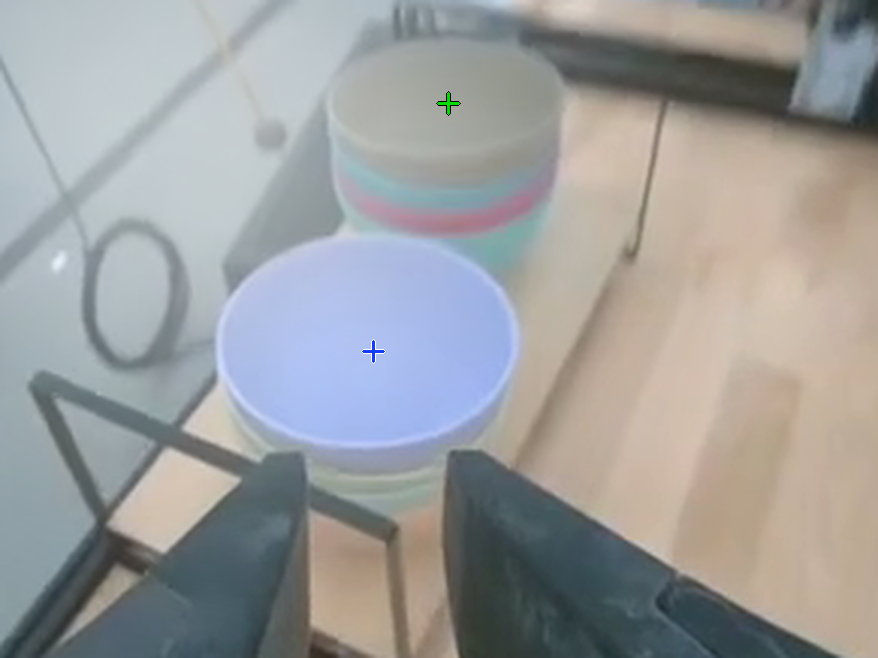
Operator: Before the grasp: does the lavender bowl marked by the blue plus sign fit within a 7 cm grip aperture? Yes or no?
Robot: no
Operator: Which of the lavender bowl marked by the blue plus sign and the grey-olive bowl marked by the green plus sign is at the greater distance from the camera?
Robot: the grey-olive bowl
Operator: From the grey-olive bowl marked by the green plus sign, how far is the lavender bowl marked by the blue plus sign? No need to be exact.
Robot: 23 cm
